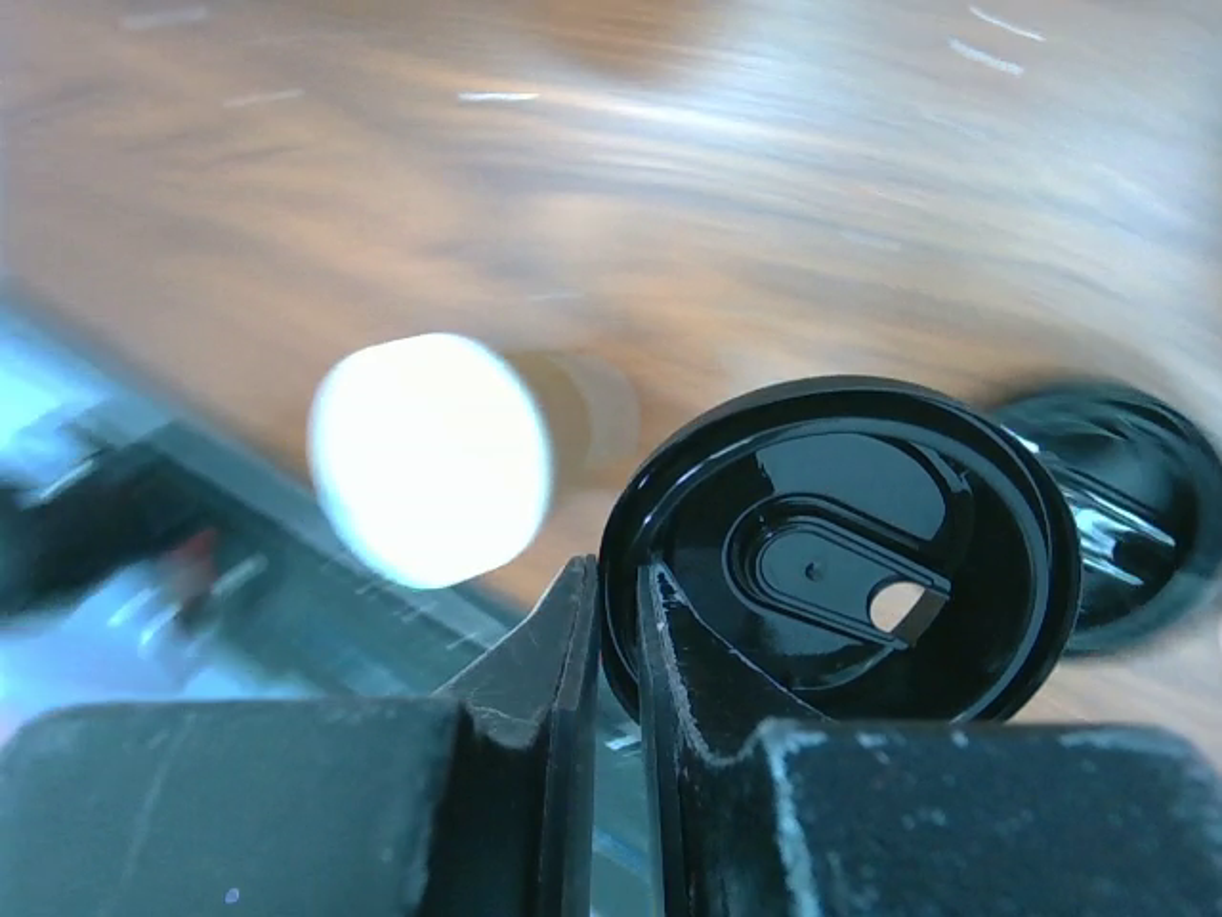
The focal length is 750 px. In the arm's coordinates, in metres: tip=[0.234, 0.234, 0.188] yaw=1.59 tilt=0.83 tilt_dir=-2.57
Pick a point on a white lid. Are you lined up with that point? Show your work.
White lid: pixel (430, 444)
Spot straight below the gripper: (838, 441)
Gap right in the picture ≈ -0.122 m
Gap up in the picture ≈ 0.002 m
Picture right, in the arm's axes = (cos(yaw), sin(yaw)) = (cos(1.59), sin(1.59)) = (-0.019, 1.000)
Picture up, in the arm's axes = (-sin(yaw), cos(yaw)) = (-1.000, -0.019)
Move = gap right × picture right + gap up × picture up = -0.122 × (-0.019, 1.000) + 0.002 × (-1.000, -0.019) = (0.000, -0.122) m
Target = tip + move = (0.234, 0.234) + (0.000, -0.122) = (0.234, 0.112) m
Length of the move = √(0.000² + (-0.122)²) = 0.122 m
Lined up (within 0.02 m)? 0.122 ≥ 0.02, so no
